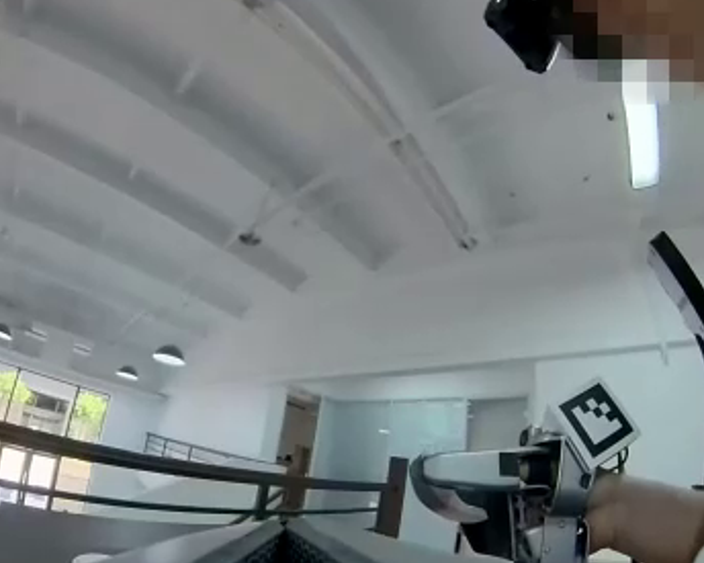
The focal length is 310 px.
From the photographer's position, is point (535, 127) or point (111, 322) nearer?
point (535, 127)

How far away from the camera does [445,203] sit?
9.984ft

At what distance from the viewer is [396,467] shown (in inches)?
110.79

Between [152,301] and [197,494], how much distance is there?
445.5cm

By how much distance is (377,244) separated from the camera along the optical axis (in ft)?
13.536

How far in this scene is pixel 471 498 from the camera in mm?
226

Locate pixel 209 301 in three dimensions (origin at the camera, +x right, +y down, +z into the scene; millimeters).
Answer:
(-2534, 290, 5224)

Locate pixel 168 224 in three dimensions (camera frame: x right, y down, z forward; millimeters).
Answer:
(-2502, -922, 3973)

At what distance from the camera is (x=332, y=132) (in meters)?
2.879

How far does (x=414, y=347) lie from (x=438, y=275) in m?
0.919

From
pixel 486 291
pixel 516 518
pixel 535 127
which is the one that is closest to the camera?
pixel 516 518

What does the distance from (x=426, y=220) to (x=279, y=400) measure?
143.03 inches

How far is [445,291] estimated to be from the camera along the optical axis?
3.676m

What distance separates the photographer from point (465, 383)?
450.5 centimetres

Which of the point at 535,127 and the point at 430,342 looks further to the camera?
the point at 430,342

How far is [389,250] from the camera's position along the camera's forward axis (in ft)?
13.807

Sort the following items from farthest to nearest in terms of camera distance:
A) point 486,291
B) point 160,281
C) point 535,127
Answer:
1. point 160,281
2. point 486,291
3. point 535,127

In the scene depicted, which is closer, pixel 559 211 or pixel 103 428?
pixel 559 211

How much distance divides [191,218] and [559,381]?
15.133ft

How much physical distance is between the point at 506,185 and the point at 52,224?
5.926 m

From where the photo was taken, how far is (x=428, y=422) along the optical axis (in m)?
4.959

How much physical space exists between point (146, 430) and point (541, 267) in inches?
328.31

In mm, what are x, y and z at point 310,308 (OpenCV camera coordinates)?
(-641, 401, 4804)
